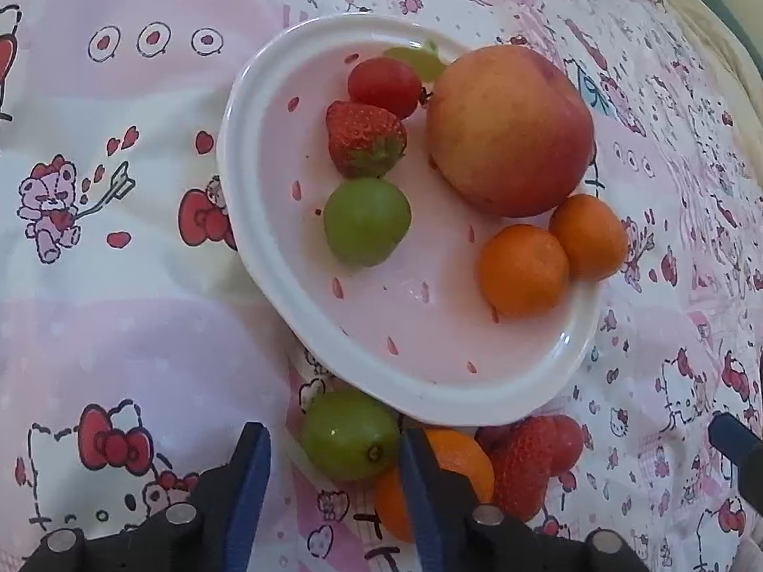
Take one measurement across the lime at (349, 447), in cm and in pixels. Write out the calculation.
True size ≈ 3.0 cm
Edges: (349, 387), (349, 481)
Size in the image = 481 - 387 = 94 px
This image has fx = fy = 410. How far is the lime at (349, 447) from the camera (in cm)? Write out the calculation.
Depth = focal length * true size / size in the image = 410 * 3.0 / 94 = 13.1 cm
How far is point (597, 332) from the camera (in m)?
0.20
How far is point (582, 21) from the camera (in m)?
0.26
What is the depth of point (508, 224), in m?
0.19
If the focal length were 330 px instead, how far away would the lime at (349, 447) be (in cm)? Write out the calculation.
Depth = focal length * true size / size in the image = 330 * 3.0 / 94 = 10.5 cm
